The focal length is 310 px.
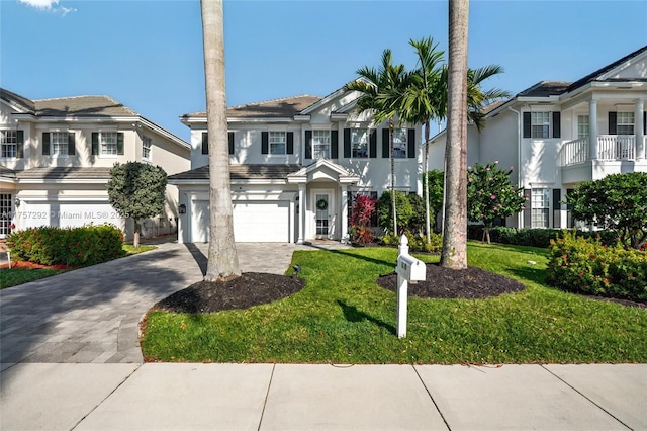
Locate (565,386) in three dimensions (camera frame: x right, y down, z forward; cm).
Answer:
(247, 175, 319)

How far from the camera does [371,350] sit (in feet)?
12.6

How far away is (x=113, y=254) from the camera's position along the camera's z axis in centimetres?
1078

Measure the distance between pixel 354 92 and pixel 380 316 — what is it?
1349 centimetres

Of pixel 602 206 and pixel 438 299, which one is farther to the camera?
pixel 602 206

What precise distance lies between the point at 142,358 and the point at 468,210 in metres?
12.6

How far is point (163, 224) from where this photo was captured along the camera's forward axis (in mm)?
18797

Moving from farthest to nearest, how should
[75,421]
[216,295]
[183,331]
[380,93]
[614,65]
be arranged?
1. [614,65]
2. [380,93]
3. [216,295]
4. [183,331]
5. [75,421]

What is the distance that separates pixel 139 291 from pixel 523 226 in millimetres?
15727

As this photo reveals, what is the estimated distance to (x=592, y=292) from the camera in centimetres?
583

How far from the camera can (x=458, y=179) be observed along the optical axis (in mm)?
6336

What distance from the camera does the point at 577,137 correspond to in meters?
14.9

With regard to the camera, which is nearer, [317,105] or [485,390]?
[485,390]

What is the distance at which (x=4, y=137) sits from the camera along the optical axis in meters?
16.0

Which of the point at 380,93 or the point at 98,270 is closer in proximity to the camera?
the point at 98,270

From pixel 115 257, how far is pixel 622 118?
22.5 metres

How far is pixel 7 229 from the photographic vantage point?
15648 millimetres

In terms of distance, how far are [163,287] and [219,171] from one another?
10.1 feet

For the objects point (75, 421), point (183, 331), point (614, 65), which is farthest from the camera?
point (614, 65)

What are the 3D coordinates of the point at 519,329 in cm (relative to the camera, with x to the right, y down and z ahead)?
(268, 156, 428)

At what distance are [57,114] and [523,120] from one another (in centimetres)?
2316

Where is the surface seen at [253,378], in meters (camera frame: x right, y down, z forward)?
(-0.75, 1.74, 3.33)

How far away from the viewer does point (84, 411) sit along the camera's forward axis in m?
2.84
